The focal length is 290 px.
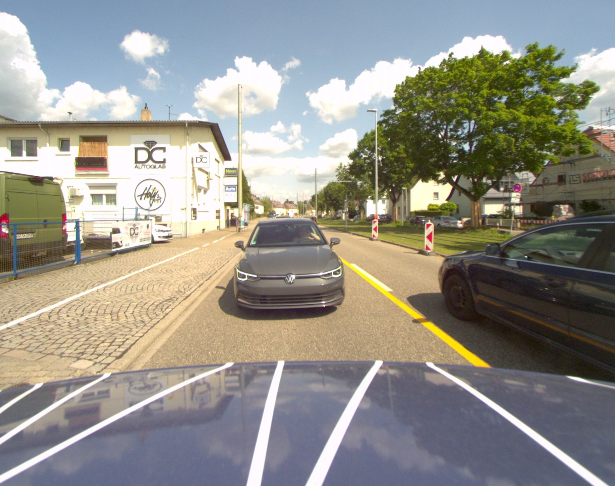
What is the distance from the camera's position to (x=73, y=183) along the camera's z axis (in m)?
16.7

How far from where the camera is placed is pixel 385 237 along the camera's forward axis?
814 inches

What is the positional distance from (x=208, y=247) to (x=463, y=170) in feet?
62.2

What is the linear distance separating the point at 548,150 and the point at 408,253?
19.5 meters

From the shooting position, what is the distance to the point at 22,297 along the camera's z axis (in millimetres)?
5313

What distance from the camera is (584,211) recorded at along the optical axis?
28.2 meters

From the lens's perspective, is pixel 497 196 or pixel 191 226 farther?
pixel 497 196

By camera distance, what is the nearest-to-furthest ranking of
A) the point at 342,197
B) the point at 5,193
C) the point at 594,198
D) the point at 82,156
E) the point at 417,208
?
the point at 5,193
the point at 82,156
the point at 594,198
the point at 417,208
the point at 342,197

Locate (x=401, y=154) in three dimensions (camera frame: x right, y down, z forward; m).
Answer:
(11.68, -11.37, 37.17)

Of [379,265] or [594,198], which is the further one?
[594,198]

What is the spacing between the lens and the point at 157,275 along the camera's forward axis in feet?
24.6

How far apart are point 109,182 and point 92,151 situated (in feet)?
6.85

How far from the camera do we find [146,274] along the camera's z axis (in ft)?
24.9

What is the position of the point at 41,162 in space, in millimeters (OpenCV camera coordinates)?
(-16818, -5030, 16383)

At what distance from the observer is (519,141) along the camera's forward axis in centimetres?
2301

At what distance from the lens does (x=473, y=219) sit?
2473cm

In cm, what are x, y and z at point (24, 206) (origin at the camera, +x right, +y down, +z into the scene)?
(-750, -95, 694)

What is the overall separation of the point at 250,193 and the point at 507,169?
57.8m

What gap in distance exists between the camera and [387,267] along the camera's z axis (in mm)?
9080

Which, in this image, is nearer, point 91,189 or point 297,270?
point 297,270

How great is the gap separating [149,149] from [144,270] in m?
12.2

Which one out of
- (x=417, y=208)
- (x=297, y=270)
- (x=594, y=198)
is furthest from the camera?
(x=417, y=208)

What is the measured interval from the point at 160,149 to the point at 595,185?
3687cm
